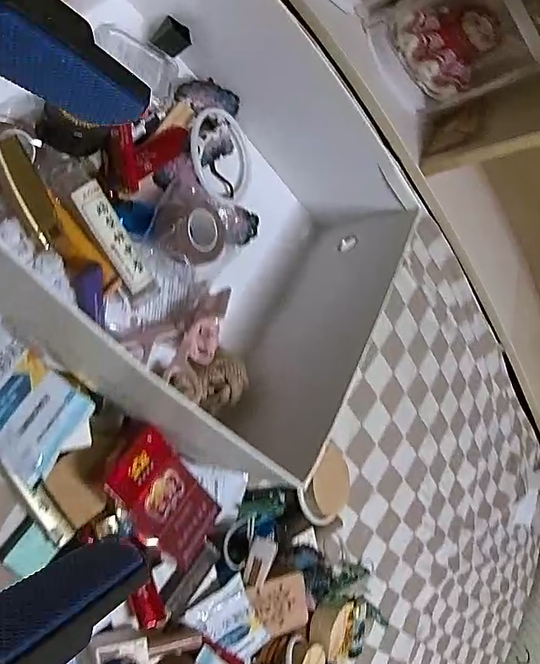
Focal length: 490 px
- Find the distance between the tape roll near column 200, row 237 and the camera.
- ~34.5 cm
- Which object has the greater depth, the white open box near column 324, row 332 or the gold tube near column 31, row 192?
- the white open box
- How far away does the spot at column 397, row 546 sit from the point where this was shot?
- ~56.9 cm
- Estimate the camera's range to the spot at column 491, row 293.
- ~72.6 cm
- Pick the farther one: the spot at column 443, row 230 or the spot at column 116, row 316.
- the spot at column 443, row 230
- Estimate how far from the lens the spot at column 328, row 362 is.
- ~35.2 cm
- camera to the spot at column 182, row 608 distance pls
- ~33.1 cm
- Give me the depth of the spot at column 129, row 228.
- ~32.9 cm
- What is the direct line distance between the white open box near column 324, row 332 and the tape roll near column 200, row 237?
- ~11.8 cm
